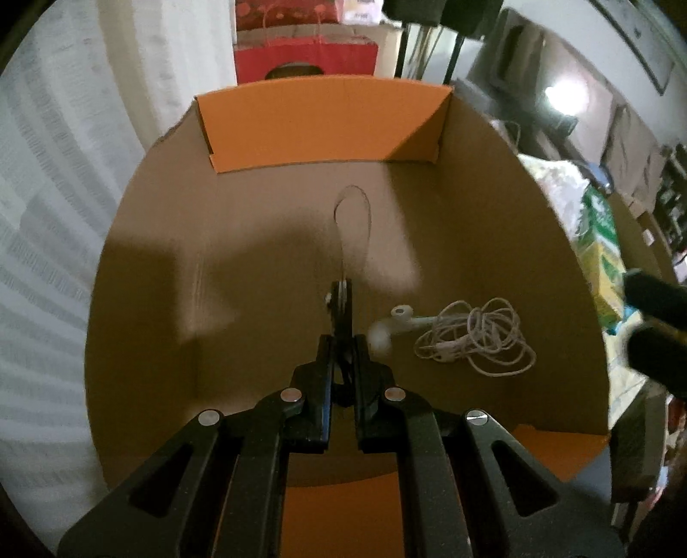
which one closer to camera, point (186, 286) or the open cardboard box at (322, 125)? point (186, 286)
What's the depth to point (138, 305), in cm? 12.5
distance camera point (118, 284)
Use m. 0.110
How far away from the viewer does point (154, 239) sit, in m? 0.145
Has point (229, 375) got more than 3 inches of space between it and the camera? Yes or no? yes
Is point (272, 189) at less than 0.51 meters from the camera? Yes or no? yes
